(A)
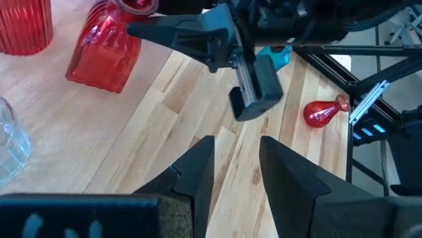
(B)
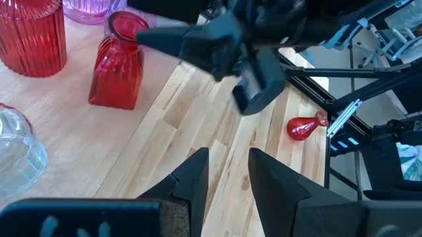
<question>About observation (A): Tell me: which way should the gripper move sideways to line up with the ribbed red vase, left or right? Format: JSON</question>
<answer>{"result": "left"}</answer>
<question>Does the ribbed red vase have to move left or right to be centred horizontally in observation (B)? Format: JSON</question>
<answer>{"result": "right"}</answer>
